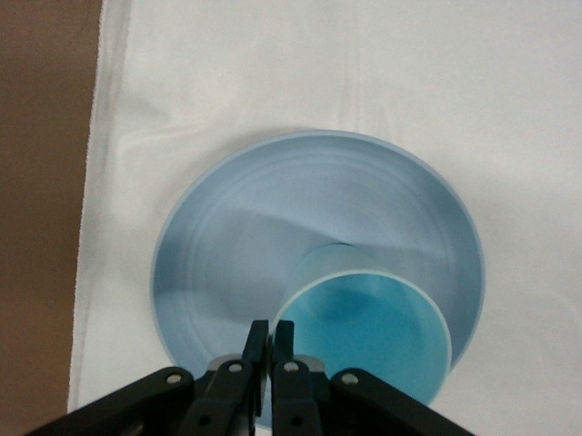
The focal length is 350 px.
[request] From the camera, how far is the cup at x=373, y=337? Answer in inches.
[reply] 7.8in
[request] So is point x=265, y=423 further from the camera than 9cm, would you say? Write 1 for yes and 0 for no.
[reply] 1
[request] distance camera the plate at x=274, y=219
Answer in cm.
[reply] 21.0cm
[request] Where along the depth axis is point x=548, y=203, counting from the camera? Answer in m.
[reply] 0.218m
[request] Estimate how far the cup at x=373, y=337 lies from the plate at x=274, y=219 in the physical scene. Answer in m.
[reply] 0.088m
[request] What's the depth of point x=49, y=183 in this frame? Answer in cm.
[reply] 20.2cm
